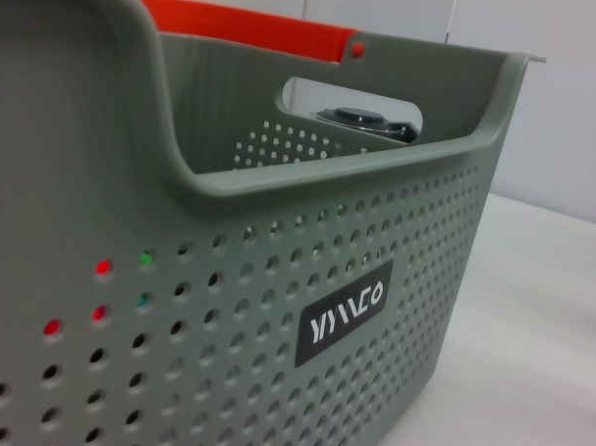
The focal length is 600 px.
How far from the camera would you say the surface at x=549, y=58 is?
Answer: 82.3 centimetres
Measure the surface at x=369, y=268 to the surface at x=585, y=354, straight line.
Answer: 30.4 centimetres
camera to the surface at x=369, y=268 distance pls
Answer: 20.6 centimetres
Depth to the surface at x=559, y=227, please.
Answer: 75.4 centimetres
